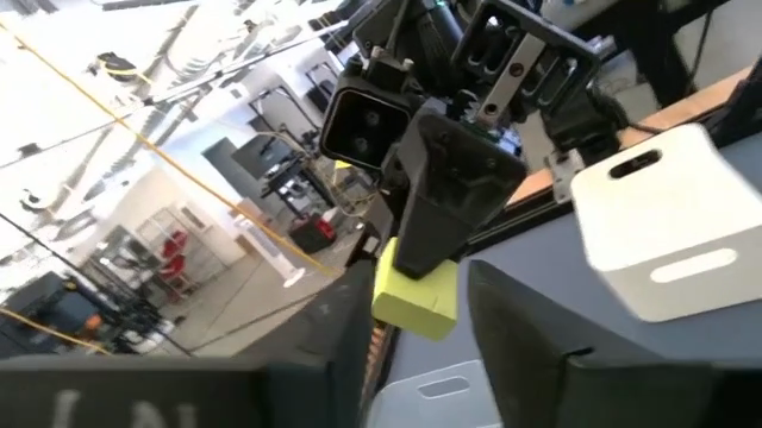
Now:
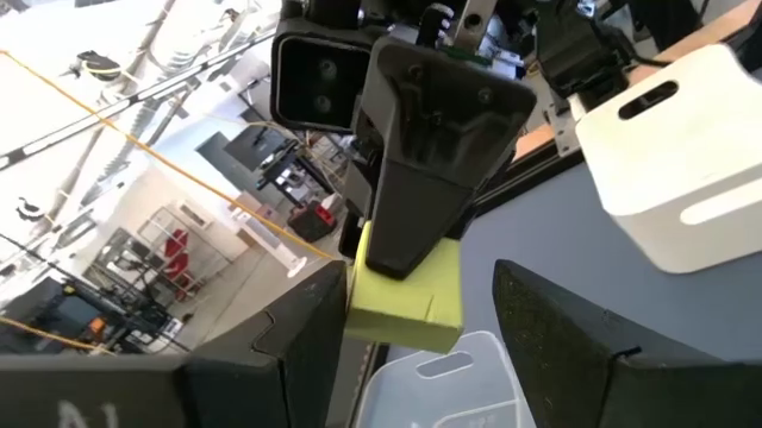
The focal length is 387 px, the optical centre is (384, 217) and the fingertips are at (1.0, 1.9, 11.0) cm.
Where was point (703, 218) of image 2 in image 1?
[669, 278]
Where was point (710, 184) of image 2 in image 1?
[675, 252]
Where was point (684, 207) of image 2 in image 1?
[653, 268]
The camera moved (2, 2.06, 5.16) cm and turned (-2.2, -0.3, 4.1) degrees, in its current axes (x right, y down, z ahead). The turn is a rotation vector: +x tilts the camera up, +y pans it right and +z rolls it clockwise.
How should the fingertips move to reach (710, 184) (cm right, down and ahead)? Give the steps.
Same point in image 1: (675, 252)
Lens distortion: small
Without the rotation = (675, 252) rotated by (2.2, 0.3, -4.1) degrees = (679, 216)
Parallax in y = 216 − 184 = 32 px
Pixels from centre = 216 − 217 = -1 px
Depth = (focal length × move down − pixels from centre × move ahead) / parallax = (387 × 2.06 − (-1) × 5.16) / 32 = (797.22 − (-5.16)) / 32 = 802.38 / 32 = 25.1 cm
Right of the camera ≈ 21.4 cm
Down from the camera ≈ -2.2 cm
Offset = (right, down, depth) − fingertips = (21.4, -2.2, 25.1) − (1.0, 1.9, 11.0) = (20.4, -4.1, 14.1) cm
Would the fingertips close on that exact spot? no
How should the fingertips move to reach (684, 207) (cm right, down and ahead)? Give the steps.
Same point in image 1: (653, 268)
Lens distortion: small
Without the rotation = (653, 268) rotated by (2.2, 0.3, -4.1) degrees = (658, 234)
Parallax in y = 234 − 207 = 27 px
Pixels from centre = 234 − 217 = 17 px
Depth = (focal length × move down − pixels from centre × move ahead) / parallax = (387 × 2.06 − 17 × 5.16) / 27 = (797.22 − 87.72) / 27 = 709.5 / 27 = 26.3 cm
Right of the camera ≈ 20.7 cm
Down from the camera ≈ -0.7 cm
Offset = (right, down, depth) − fingertips = (20.7, -0.7, 26.3) − (1.0, 1.9, 11.0) = (19.7, -2.6, 15.3) cm
Would the fingertips close on that exact spot? no
